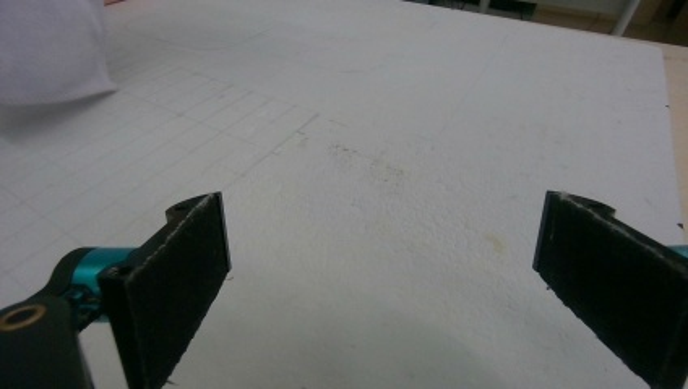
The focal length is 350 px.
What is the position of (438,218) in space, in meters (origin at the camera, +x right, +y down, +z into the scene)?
(0.045, 0.011, 0.164)

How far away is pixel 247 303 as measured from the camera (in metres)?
0.133

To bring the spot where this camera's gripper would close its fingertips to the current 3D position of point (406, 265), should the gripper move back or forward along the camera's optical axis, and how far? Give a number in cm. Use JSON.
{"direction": "forward", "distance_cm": 3.3}

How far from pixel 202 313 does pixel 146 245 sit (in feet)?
0.073

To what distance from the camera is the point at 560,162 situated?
7.66 inches

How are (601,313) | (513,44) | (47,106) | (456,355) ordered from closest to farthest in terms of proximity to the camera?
(601,313) → (456,355) → (47,106) → (513,44)

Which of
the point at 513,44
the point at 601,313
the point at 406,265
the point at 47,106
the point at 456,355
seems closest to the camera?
the point at 601,313

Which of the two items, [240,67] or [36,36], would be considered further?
[240,67]

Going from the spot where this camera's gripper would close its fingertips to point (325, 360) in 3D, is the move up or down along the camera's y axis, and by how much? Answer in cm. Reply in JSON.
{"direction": "down", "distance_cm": 4.7}

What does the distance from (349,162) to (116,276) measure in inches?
5.71

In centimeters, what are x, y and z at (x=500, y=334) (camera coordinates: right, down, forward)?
(5.6, 5.0, 12.5)

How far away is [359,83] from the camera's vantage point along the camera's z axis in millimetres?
260

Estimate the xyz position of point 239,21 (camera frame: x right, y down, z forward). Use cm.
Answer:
(-10.7, -18.0, 36.3)

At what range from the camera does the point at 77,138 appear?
0.213m

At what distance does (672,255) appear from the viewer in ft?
0.207

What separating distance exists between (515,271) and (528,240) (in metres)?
0.020

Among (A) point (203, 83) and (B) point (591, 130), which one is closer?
(B) point (591, 130)

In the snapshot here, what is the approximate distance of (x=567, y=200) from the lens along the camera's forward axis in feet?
0.276

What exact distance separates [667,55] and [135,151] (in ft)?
1.542

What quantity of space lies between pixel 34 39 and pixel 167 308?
0.245 metres

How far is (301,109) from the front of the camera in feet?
0.768

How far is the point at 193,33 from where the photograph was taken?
0.341 m

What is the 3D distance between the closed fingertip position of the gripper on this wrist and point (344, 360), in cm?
4.9

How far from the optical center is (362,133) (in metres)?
0.213

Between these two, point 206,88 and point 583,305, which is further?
point 206,88

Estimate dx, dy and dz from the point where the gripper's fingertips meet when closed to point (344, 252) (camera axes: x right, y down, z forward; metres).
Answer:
(-0.008, 0.016, 0.038)

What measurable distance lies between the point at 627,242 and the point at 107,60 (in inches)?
14.18
